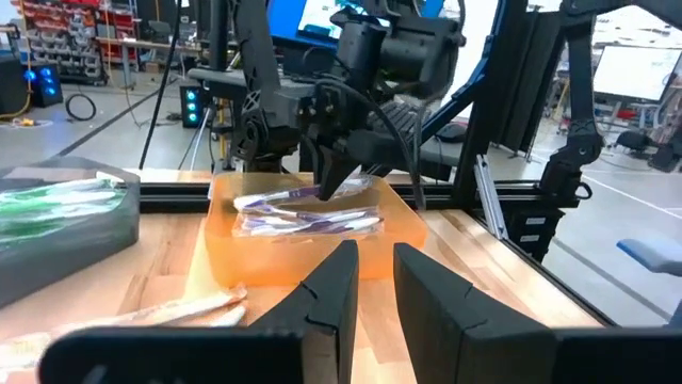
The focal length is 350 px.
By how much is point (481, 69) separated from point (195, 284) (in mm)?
506

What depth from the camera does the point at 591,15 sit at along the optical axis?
0.597 metres

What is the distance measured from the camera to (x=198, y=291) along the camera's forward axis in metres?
0.360

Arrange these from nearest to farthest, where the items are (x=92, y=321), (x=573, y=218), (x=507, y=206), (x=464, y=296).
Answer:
(x=464, y=296), (x=92, y=321), (x=507, y=206), (x=573, y=218)

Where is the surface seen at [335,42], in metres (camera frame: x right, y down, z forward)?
(-0.022, -0.379, 0.853)

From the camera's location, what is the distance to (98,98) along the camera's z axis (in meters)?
4.378

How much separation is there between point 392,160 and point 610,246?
2.730m

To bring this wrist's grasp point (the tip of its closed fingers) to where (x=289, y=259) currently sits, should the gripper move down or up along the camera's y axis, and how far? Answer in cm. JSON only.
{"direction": "down", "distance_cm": 5.1}

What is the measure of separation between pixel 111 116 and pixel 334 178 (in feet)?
14.380

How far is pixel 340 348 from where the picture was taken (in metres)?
0.064

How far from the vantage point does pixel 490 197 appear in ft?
1.887

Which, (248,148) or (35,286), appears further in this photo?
(248,148)

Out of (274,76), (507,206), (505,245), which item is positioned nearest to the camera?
(274,76)

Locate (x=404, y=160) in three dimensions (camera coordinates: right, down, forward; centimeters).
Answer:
(6.2, -3.5, 35.3)

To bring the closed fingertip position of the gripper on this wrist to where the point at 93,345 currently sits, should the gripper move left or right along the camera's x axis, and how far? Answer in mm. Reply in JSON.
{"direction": "left", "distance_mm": 36}

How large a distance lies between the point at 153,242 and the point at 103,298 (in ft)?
0.338

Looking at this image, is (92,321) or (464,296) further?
(92,321)

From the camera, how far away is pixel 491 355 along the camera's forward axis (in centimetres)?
4.9

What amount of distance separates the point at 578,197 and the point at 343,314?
0.803 meters

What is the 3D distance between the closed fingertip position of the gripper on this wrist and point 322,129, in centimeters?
27.9

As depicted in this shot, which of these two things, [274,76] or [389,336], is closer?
[389,336]

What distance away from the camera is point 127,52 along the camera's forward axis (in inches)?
184.80

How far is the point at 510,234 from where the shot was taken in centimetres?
67.7

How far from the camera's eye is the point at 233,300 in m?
0.351

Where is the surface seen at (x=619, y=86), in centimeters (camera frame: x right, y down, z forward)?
(311.0, -122.1, 385.1)

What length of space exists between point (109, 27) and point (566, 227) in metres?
5.523

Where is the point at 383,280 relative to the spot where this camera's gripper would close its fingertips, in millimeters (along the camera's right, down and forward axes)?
(37, 83, 307)
